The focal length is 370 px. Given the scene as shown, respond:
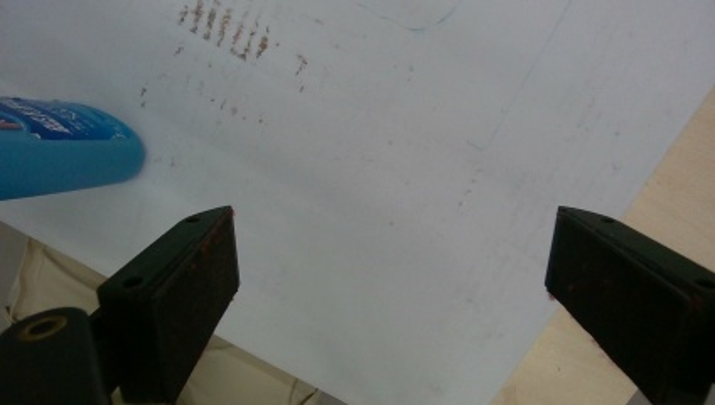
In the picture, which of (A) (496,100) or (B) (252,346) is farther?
(B) (252,346)

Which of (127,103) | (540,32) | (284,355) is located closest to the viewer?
(540,32)

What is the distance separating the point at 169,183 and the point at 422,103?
8.72 inches

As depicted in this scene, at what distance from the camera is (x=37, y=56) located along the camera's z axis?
0.30m

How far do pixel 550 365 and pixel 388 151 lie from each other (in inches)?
9.95

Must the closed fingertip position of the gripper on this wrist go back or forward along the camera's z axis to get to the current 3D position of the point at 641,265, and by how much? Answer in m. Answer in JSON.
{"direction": "back", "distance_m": 0.042}

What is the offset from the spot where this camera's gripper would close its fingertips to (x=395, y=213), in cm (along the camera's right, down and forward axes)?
(2.3, 0.3, 19.5)

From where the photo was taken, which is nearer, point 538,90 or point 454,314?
point 538,90

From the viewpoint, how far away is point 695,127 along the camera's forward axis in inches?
11.50

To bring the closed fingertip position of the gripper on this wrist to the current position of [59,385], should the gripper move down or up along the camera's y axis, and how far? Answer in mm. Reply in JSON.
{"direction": "down", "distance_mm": 18}

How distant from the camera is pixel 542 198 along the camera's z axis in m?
0.30

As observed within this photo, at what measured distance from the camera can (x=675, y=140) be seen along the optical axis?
0.29m

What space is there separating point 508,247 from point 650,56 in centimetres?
17.9

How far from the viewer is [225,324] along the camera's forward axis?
333mm

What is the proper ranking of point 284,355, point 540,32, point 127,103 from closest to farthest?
point 540,32 < point 127,103 < point 284,355

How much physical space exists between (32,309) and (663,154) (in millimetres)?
677

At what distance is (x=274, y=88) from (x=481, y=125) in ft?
0.55

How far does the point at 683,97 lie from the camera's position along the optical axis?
279 mm

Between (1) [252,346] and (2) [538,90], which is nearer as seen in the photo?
(2) [538,90]

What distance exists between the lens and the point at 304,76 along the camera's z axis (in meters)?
0.29

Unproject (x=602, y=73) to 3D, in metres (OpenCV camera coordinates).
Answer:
(0.189, -0.099, 0.279)

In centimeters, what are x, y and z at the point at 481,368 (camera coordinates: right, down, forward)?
(11.2, 14.9, 32.7)

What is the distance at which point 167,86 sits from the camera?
0.30m

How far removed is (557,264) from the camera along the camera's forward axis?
0.10 m

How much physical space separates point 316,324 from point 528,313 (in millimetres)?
186

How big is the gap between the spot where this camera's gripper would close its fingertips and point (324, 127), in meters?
0.20

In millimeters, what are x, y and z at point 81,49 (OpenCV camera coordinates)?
(-225, -124, 297)
